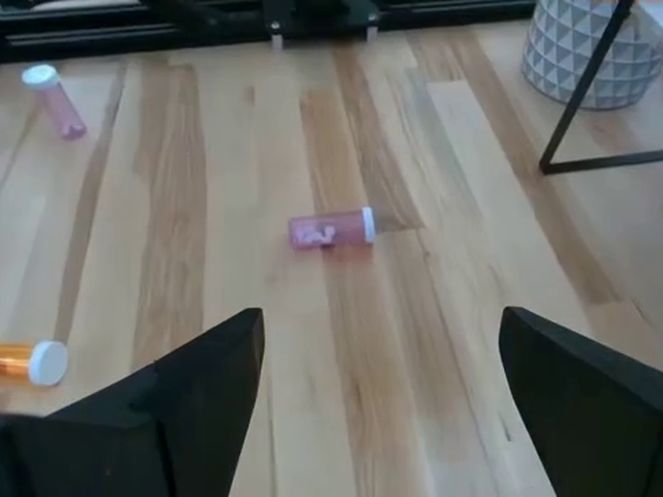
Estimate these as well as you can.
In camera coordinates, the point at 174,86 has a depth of 18.8 inches.
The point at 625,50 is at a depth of 14.8 inches.
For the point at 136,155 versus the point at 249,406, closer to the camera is the point at 249,406.
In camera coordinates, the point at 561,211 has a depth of 14.2 inches.
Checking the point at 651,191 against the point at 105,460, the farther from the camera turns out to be the point at 651,191.
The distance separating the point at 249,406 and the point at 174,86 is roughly 18.1 inches.
